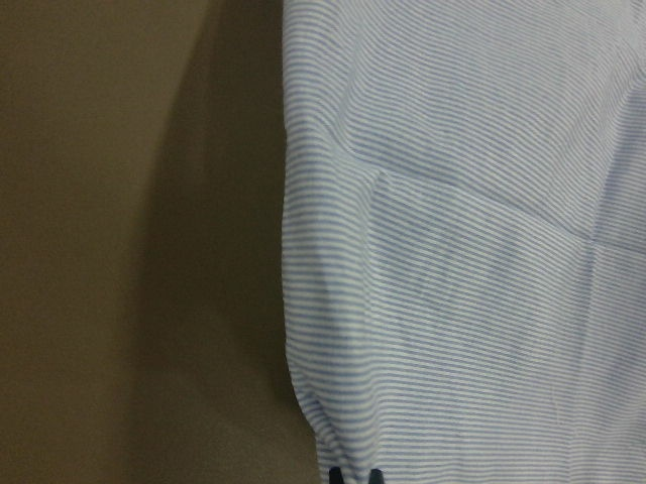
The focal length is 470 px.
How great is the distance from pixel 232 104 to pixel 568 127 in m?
0.176

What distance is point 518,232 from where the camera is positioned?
0.750 feet

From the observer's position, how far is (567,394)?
0.261 meters

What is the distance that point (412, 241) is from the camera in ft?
0.665

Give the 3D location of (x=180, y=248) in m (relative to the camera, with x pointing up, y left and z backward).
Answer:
(-0.001, 0.055, -0.181)

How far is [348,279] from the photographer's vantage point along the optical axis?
151 millimetres

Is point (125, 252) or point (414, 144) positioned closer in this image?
point (125, 252)

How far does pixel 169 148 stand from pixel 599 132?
23.1 centimetres

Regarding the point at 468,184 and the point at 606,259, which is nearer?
the point at 468,184

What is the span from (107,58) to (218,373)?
12.5 centimetres

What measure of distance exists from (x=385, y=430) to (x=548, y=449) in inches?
4.39

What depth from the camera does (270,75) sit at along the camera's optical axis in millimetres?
191

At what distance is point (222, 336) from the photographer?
18.9cm

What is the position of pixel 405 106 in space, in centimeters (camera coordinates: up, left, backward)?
(5.9, -3.5, -20.1)

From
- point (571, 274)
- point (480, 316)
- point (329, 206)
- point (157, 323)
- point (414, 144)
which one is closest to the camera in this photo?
point (329, 206)

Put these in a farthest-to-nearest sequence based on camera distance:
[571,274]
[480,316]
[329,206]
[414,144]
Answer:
[571,274]
[480,316]
[414,144]
[329,206]

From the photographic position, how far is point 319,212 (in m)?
0.154

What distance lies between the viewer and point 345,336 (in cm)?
14.7

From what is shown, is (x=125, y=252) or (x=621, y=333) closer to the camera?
(x=125, y=252)

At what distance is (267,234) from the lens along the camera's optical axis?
0.194 meters

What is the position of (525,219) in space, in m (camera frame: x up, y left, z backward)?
(0.013, -0.099, -0.231)

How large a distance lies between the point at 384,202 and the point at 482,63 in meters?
0.090

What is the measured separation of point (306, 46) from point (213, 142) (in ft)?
0.168
